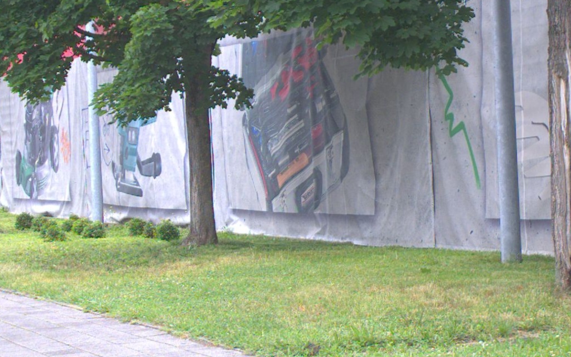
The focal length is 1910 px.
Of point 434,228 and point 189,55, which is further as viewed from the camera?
point 434,228

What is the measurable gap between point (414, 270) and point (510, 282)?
107 inches

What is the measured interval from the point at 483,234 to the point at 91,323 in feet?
21.6

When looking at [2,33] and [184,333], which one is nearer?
[184,333]

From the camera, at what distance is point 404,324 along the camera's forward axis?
46.4ft

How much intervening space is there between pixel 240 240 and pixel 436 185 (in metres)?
3.56

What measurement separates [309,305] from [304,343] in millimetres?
2706

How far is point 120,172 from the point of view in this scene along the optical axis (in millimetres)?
37223

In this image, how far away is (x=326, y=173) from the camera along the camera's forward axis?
26.7 metres

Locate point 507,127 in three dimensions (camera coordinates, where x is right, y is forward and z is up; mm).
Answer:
(2478, 21436, 571)

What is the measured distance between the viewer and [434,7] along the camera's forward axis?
1616 centimetres

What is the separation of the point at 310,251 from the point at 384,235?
1526 mm

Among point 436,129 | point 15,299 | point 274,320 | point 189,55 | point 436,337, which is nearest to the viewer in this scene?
point 436,337

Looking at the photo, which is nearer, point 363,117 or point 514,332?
point 514,332

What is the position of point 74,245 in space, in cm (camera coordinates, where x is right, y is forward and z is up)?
(-314, 2842, -99)

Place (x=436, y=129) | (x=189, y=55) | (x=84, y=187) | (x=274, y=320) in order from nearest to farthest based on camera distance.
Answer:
(x=274, y=320) → (x=189, y=55) → (x=436, y=129) → (x=84, y=187)

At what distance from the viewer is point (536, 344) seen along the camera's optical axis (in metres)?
13.4

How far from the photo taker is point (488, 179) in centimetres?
2203

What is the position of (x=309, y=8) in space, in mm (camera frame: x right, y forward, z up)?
(194, 15563, 1373)

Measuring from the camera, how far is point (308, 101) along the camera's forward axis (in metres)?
27.2

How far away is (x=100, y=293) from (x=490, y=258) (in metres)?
4.13

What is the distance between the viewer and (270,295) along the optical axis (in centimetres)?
1744

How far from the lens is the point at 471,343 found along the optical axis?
13.4 metres
